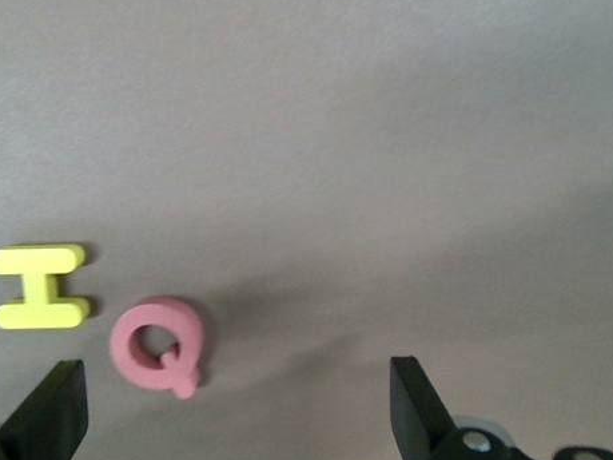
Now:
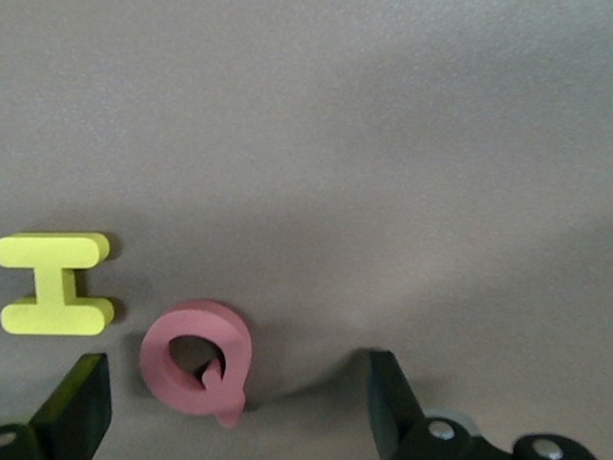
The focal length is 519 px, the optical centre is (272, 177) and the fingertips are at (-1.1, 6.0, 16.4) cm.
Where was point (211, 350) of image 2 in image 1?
[170, 336]
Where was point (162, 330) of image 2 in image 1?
[128, 322]
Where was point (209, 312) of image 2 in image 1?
[168, 305]
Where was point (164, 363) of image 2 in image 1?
[129, 348]
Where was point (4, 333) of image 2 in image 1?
out of view
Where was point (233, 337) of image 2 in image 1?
[187, 326]
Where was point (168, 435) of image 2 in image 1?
[133, 405]
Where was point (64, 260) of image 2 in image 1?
[47, 267]
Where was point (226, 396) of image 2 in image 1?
[181, 373]
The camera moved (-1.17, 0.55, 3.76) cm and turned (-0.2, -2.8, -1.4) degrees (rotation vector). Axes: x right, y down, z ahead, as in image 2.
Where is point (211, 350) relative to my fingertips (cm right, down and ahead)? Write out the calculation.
In image 1: (170, 336)
Lens distortion: small
With the camera's turn undone = (170, 336) rotated by (0.2, 2.8, 1.4) degrees = (192, 330)
Disparity in y = 330 − 350 = -20 px
Pixels from centre = 330 − 177 = 153 px
Depth = (focal length × move down − pixels from centre × move ahead) ÷ disparity = (519 × 0.55 − 153 × 3.76) ÷ (-20) = (285.45 − 575.28) ÷ (-20) = -289.83 ÷ (-20) = 14.5 cm
Right of the camera = (x − centre x) × depth ÷ focal length = (211 − 272) × 14.5 ÷ 519 = -1.7 cm
Down from the camera = (y − centre y) × depth ÷ focal length = (350 − 177) × 14.5 ÷ 519 = 4.8 cm
From the fingertips = (right, down, depth) − fingertips = (-1.7, 4.8, 14.5) − (-1.1, 6.0, 16.4) = (-0.6, -1.2, -1.9) cm
Between the fingers? maybe
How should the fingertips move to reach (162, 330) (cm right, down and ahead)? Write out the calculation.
In image 1: (128, 322)
Lens distortion: small
With the camera's turn undone = (128, 322) rotated by (0.2, 2.8, 1.4) degrees = (152, 315)
Disparity in y = 315 − 330 = -15 px
Pixels from centre = 315 − 177 = 138 px
Depth = (focal length × move down − pixels from centre × move ahead) ÷ disparity = (519 × 0.55 − 138 × 3.76) ÷ (-15) = (285.45 − 518.88) ÷ (-15) = -233.43 ÷ (-15) = 15.6 cm
Right of the camera = (x − centre x) × depth ÷ focal length = (162 − 272) × 15.6 ÷ 519 = -3.3 cm
Down from the camera = (y − centre y) × depth ÷ focal length = (330 − 177) × 15.6 ÷ 519 = 4.6 cm
From the fingertips = (right, down, depth) − fingertips = (-3.3, 4.6, 15.6) − (-1.1, 6.0, 16.4) = (-2.2, -1.4, -0.8) cm
Between the fingers? maybe
